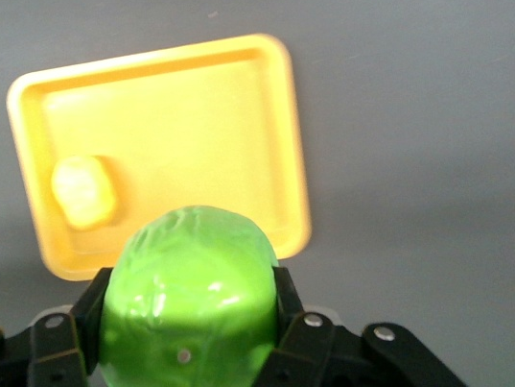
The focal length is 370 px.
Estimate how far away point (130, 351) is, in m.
0.12
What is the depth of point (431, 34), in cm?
41.5
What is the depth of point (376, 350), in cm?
9.9
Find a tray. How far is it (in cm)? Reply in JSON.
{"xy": [189, 136], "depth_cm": 44.8}
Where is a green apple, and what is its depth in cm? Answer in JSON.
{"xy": [189, 296], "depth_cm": 11.5}
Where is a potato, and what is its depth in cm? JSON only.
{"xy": [83, 189], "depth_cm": 42.2}
